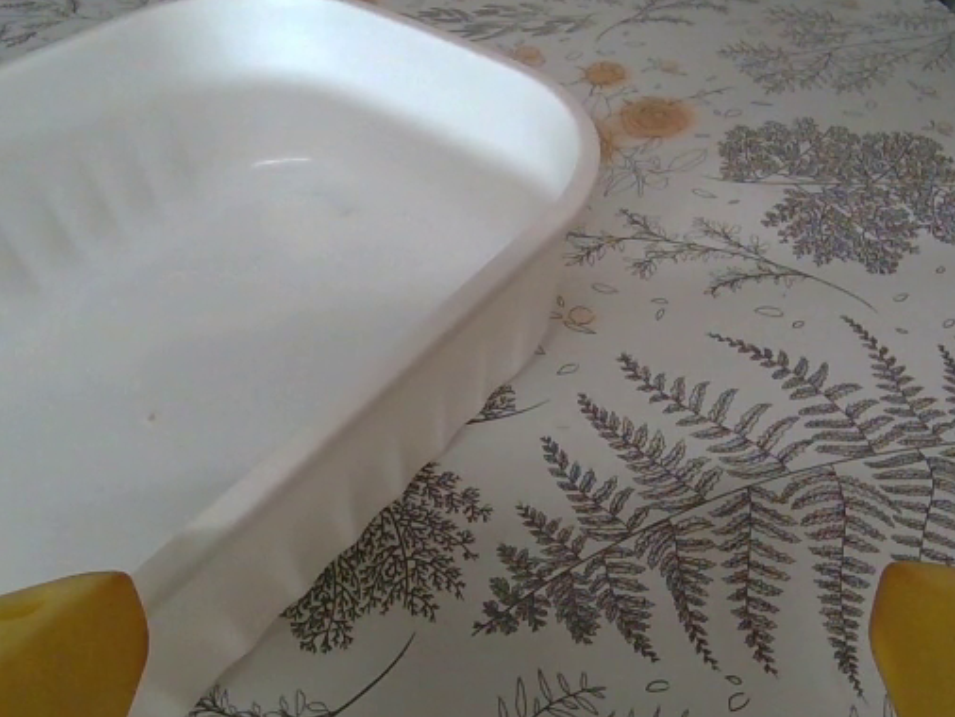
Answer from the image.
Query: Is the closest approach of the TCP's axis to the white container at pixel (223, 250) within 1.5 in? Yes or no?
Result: No.
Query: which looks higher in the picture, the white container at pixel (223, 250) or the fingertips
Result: The white container at pixel (223, 250).
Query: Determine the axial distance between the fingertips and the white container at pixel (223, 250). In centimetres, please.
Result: 16
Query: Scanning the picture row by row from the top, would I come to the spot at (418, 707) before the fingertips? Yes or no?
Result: No.
